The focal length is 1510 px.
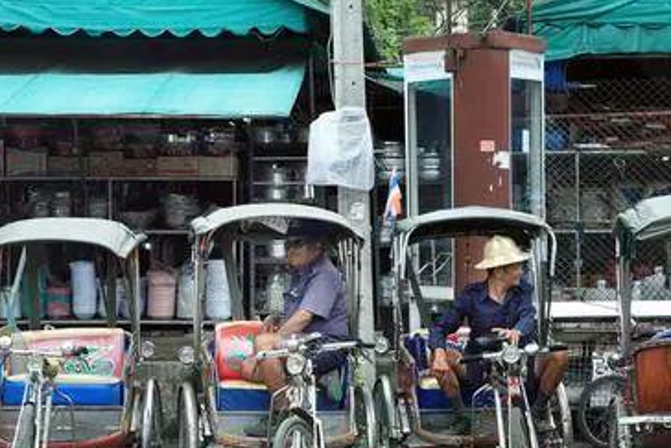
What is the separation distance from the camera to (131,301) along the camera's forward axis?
10632 mm

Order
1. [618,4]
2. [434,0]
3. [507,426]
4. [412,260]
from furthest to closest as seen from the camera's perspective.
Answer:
1. [434,0]
2. [618,4]
3. [412,260]
4. [507,426]

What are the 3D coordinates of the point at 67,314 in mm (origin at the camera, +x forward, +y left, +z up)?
(14910, 2666, -897)

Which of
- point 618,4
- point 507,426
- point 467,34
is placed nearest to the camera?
point 507,426

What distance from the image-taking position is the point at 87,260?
15.0 meters

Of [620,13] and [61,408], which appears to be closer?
[61,408]

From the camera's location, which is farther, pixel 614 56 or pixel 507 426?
pixel 614 56

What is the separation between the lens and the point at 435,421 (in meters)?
9.61

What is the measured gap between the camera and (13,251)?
585 inches

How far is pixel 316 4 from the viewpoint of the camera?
592 inches

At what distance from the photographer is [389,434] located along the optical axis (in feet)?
30.8

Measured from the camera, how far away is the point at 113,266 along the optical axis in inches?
442

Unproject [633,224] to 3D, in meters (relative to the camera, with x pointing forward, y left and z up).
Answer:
(8.80, -1.71, 0.00)

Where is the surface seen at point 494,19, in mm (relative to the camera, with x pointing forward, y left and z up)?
(14937, -1554, 1997)

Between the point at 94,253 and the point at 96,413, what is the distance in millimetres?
5287

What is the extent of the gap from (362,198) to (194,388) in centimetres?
347

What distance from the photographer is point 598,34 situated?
16.8 metres

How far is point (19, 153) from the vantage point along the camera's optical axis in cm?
1541

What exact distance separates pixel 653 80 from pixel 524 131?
409 centimetres

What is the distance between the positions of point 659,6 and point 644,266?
9.64 feet

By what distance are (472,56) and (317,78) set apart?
9.90 feet

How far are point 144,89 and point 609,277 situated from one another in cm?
534
